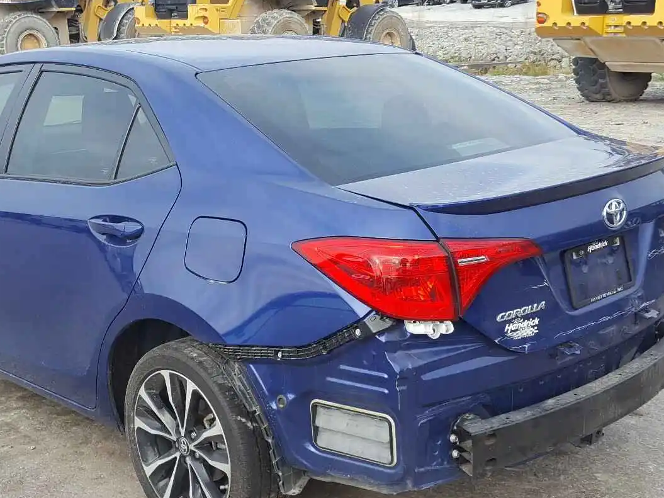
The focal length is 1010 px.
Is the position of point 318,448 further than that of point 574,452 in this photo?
No

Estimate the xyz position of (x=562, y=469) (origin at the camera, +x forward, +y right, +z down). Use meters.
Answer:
(3.74, 0.84, 0.81)

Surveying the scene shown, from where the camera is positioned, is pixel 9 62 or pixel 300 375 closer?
pixel 300 375

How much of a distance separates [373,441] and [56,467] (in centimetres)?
161

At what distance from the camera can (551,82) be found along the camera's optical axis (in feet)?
59.0

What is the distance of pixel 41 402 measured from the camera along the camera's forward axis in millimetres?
4530

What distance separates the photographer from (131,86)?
3597 mm

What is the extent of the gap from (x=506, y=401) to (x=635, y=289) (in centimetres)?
68

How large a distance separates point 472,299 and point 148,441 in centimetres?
130

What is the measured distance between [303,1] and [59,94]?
1604 centimetres

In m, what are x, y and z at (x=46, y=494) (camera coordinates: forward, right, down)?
(3.66, -1.04, 0.90)

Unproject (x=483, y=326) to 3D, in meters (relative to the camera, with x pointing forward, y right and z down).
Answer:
(2.82, 0.42, 0.21)

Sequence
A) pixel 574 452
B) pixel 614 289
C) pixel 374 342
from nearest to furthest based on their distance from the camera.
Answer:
pixel 374 342 < pixel 614 289 < pixel 574 452

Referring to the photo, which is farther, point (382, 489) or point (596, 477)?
point (596, 477)

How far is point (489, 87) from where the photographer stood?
4283mm

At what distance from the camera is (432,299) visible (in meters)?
2.74

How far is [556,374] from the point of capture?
3.06 meters

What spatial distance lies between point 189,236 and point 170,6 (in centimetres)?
1767

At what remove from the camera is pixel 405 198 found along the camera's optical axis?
9.50ft

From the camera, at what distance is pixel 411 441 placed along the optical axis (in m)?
2.78

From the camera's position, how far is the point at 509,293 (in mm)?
2869

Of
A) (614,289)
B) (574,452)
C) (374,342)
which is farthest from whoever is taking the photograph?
(574,452)

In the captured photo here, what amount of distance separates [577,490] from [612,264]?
873 mm
